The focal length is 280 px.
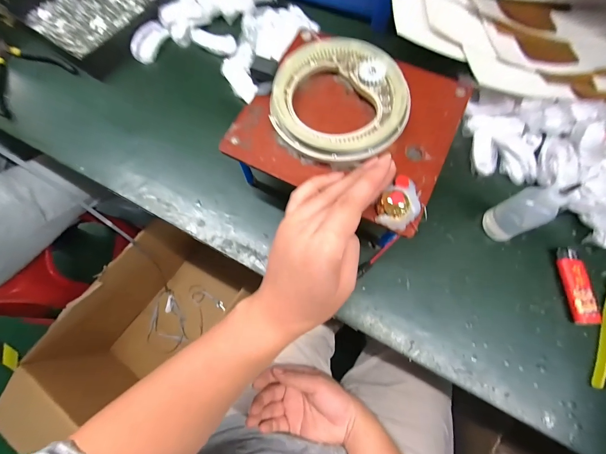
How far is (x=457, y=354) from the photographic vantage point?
0.293 metres

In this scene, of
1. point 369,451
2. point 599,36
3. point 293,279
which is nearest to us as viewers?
point 293,279

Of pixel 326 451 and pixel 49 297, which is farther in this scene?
pixel 49 297

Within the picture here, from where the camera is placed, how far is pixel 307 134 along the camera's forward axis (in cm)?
24.9

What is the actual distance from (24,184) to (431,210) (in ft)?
2.455

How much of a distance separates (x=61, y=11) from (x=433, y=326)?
0.689m

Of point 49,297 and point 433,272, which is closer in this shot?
point 433,272

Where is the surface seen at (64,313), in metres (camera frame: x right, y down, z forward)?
(-0.600, 0.218, 0.702)

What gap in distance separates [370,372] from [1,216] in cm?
75.2

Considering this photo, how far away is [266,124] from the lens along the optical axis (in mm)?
276

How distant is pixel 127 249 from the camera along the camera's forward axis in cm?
76.8

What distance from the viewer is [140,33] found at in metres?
0.404

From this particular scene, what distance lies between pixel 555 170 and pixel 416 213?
22.1 centimetres

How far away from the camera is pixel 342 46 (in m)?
0.279

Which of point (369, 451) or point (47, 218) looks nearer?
point (369, 451)

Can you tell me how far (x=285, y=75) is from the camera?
0.884 ft

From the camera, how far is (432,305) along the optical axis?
1.003 ft

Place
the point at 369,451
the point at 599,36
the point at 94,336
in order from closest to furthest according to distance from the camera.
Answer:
1. the point at 369,451
2. the point at 599,36
3. the point at 94,336

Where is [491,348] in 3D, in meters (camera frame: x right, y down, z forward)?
(0.199, 0.128, 0.294)

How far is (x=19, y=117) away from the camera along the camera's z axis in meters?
0.396

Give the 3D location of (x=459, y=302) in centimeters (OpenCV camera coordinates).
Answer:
(17.2, 8.3, 30.7)

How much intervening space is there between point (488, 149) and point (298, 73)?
25.7cm

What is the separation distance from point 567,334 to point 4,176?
935 millimetres
